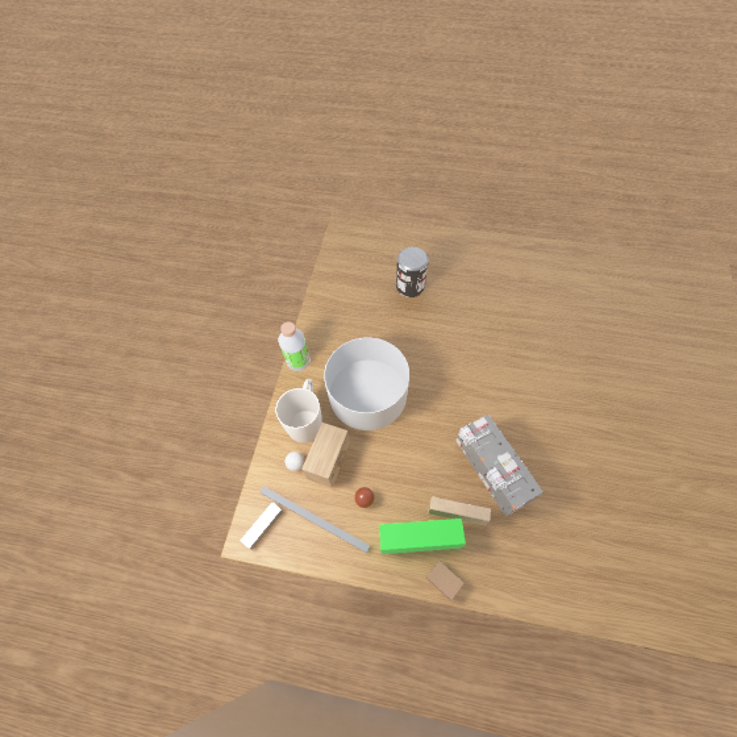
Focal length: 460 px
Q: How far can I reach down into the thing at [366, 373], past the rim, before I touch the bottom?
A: Roughly 9.3 cm
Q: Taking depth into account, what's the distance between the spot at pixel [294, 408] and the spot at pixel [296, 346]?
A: Roughly 13.4 cm
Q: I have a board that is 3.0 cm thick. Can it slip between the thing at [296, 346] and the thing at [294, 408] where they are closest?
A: Yes
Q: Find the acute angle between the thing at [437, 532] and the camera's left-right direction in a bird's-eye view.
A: Roughly 4°
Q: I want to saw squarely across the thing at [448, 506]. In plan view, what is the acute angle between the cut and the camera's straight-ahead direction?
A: Roughly 12°
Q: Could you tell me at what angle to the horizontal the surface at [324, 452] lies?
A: Roughly 0°
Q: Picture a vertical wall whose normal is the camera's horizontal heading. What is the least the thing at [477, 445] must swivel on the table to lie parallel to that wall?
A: Roughly 62°
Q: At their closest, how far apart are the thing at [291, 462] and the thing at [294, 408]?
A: Roughly 2.5 cm
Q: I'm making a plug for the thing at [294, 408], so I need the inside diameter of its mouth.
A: Roughly 8.4 cm
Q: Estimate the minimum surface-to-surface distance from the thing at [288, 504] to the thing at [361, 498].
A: Roughly 5.4 cm
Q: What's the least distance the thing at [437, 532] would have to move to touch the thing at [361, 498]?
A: Roughly 4.5 cm
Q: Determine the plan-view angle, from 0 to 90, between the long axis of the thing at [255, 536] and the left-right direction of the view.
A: Roughly 53°
